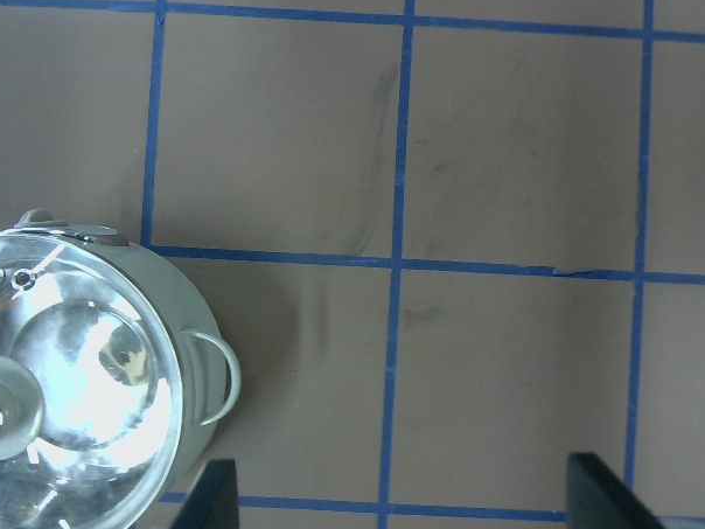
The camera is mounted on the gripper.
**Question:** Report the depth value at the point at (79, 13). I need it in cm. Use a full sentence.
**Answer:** The point at (79, 13) appears at a camera distance of 52.5cm.

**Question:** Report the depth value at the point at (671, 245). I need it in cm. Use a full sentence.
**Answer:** The point at (671, 245) appears at a camera distance of 52.1cm.

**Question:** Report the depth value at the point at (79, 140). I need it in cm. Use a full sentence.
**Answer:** The point at (79, 140) appears at a camera distance of 52.5cm.

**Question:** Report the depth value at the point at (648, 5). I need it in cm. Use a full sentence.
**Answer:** The point at (648, 5) appears at a camera distance of 52.0cm.

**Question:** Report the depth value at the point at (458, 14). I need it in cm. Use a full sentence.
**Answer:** The point at (458, 14) appears at a camera distance of 52.2cm.

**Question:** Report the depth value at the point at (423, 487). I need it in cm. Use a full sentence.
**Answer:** The point at (423, 487) appears at a camera distance of 52.4cm.

